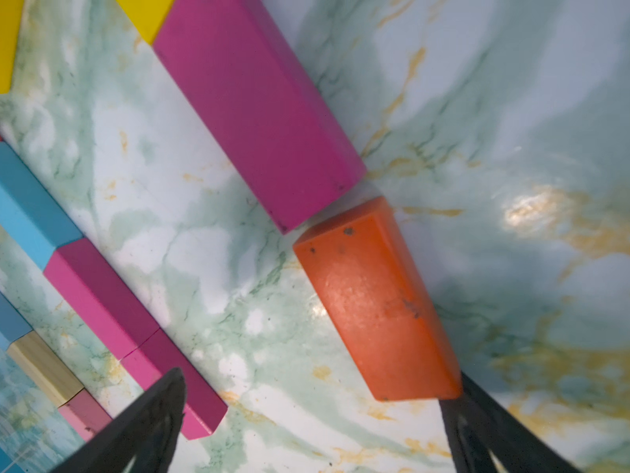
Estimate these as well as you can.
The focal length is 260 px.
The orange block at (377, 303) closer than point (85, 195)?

Yes.

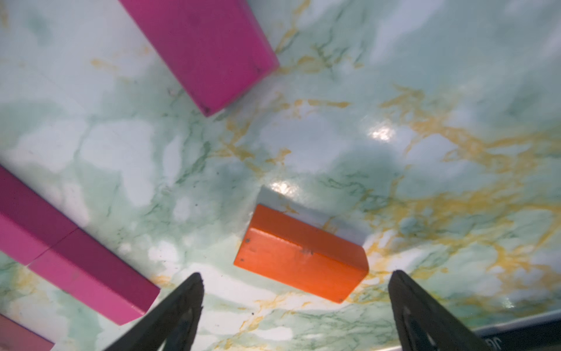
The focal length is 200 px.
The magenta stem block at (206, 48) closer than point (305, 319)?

Yes.

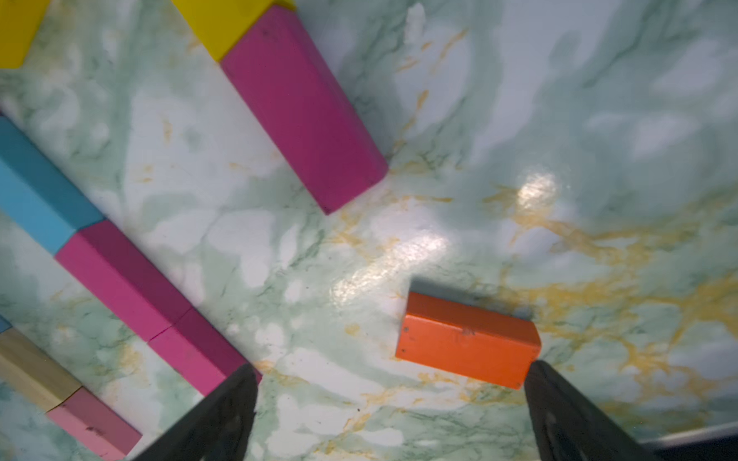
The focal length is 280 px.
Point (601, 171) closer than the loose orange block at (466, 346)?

Yes.

